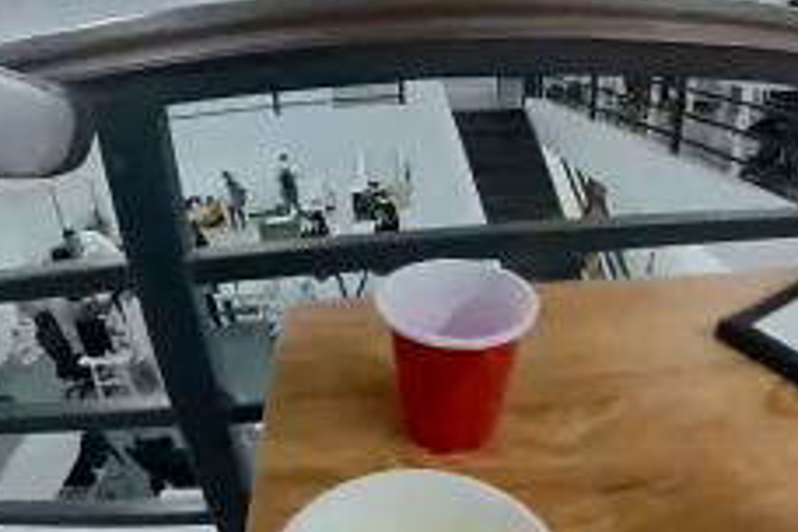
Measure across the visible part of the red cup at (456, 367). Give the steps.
Physical size ≈ 9.6 cm
Edges: (456, 260), (456, 449)
Size in the image = 449 - 260 = 189 px
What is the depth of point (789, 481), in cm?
21.9
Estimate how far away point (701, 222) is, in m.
0.531
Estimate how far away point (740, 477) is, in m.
0.226
